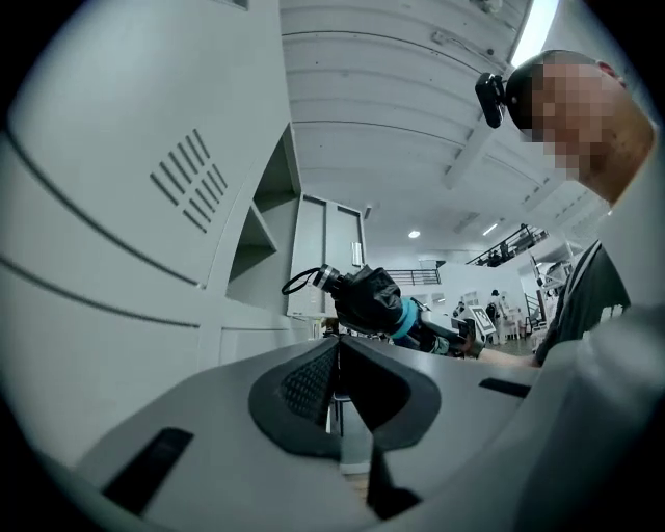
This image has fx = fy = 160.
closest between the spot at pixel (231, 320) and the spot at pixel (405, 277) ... the spot at pixel (231, 320)
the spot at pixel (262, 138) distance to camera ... 19.4 cm
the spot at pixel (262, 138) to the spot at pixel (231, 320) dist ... 26.1 cm
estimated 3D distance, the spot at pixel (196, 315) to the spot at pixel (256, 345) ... 12.0 cm
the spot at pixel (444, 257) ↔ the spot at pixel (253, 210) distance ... 827.6 cm
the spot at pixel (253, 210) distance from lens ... 29.1 cm
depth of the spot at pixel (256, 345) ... 19.4 cm
